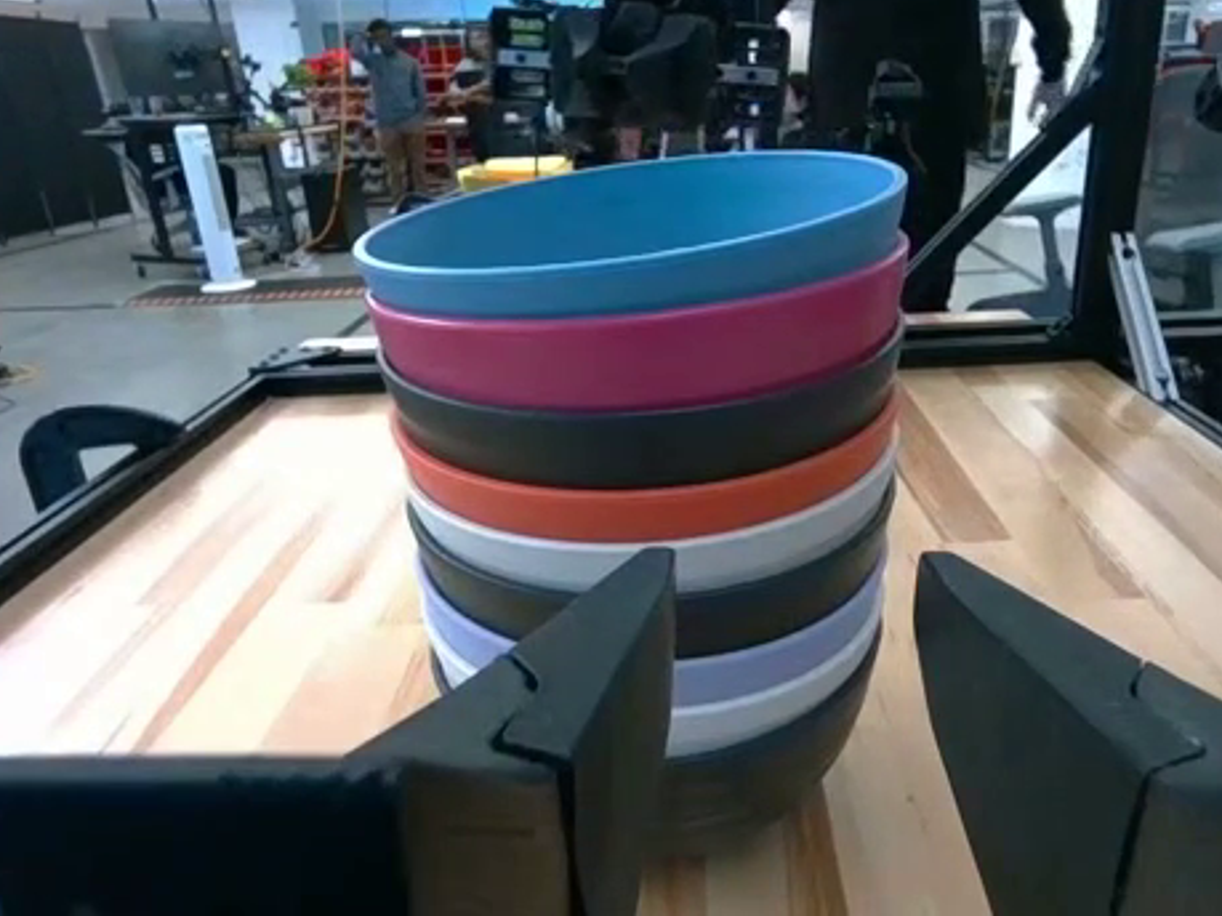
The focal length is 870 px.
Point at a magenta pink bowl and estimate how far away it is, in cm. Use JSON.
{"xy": [717, 352], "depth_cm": 18.5}
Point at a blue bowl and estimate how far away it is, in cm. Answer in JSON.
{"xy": [669, 222], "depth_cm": 30.8}
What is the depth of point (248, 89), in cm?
498.3
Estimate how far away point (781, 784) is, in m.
0.249
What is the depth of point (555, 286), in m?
0.177
